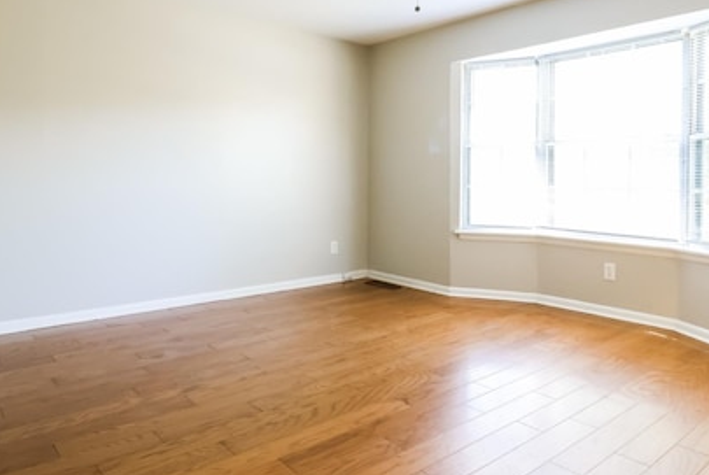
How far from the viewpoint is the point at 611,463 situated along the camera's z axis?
205cm

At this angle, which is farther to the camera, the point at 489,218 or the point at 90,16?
the point at 489,218

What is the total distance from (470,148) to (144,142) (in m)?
2.79

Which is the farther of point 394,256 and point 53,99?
point 394,256

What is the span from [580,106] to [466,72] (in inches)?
41.3

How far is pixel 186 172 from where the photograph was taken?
13.9 feet

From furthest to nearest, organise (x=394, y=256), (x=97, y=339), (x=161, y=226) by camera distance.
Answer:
1. (x=394, y=256)
2. (x=161, y=226)
3. (x=97, y=339)

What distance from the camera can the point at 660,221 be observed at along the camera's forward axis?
3776mm

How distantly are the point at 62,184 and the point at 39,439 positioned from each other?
204 centimetres

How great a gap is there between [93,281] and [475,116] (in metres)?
3.46

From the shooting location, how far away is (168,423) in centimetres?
238

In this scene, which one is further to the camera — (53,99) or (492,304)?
(492,304)

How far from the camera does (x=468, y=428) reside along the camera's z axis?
2.32m

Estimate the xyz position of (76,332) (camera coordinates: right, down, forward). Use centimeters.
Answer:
(-192, 64, 363)

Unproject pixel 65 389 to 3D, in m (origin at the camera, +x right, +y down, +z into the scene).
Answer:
(-1.48, 0.77, 2.72)

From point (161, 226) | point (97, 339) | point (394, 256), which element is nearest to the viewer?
point (97, 339)

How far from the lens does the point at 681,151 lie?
11.7ft

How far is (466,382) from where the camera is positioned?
9.20 feet

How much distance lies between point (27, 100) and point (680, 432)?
4.24 m

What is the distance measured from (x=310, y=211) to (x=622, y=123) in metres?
2.84

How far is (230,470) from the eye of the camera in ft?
6.62

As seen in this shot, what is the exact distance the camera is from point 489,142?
15.1ft

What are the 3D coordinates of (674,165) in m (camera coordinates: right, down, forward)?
(2.30, -0.52, 3.64)
